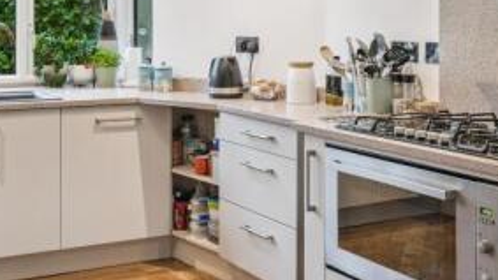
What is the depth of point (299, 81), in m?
3.91
